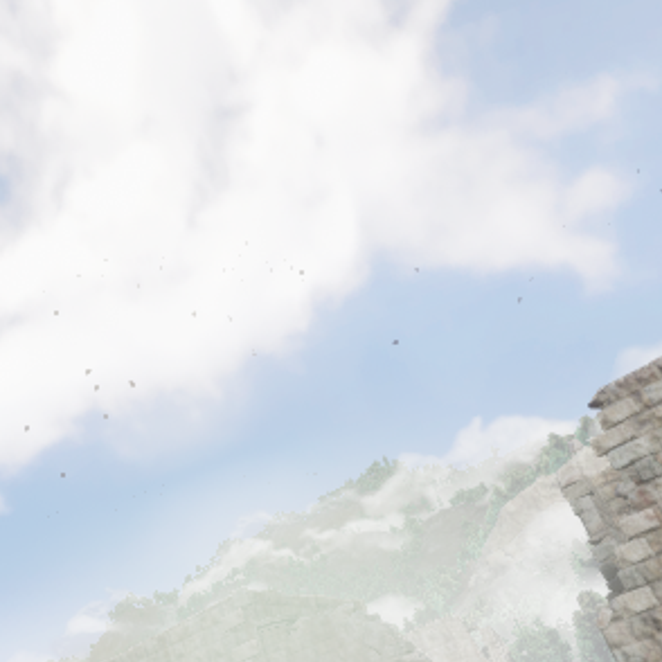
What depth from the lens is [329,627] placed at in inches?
635

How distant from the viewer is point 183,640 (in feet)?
57.6

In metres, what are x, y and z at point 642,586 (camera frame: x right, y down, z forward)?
(5.50, 4.74, 13.53)

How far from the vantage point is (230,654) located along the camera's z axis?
54.8 feet

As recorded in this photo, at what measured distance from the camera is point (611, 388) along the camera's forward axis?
1516 cm

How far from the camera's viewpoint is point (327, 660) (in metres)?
15.8

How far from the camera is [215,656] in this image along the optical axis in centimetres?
1691

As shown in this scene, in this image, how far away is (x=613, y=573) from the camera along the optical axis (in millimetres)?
16914

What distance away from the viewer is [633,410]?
581 inches

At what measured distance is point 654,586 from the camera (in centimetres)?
1345
